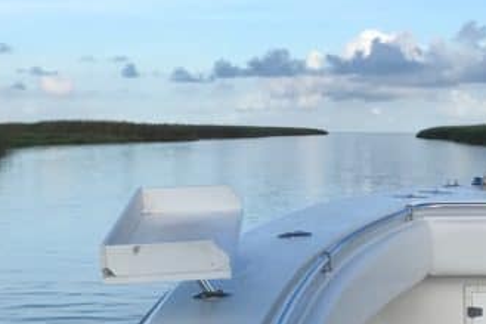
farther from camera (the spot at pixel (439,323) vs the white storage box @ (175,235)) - The spot at pixel (439,323).
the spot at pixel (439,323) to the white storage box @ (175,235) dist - 1.87m.
